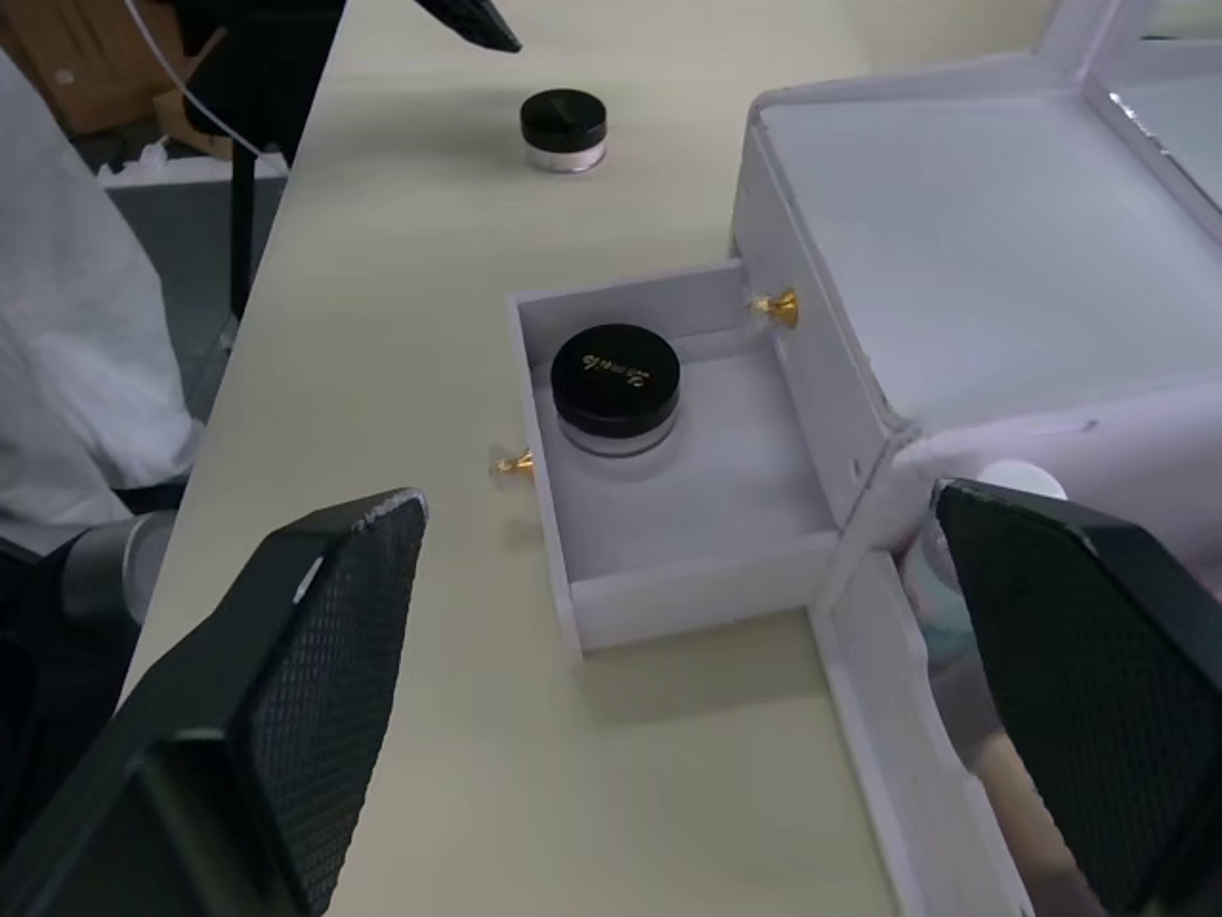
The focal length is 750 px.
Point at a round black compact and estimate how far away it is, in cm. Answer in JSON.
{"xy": [613, 371], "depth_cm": 29.4}
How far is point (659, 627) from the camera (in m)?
0.264
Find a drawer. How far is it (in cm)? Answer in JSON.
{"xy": [707, 530], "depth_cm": 29.1}
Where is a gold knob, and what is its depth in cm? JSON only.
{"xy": [778, 306], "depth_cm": 25.6}
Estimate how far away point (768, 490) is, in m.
0.298
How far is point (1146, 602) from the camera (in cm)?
6.5
